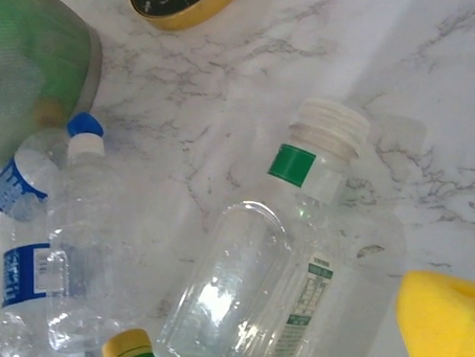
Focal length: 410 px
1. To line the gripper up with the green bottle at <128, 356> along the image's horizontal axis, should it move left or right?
left
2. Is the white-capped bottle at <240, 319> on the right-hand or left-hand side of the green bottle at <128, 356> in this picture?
right
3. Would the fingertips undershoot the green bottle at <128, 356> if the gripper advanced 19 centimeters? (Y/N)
N
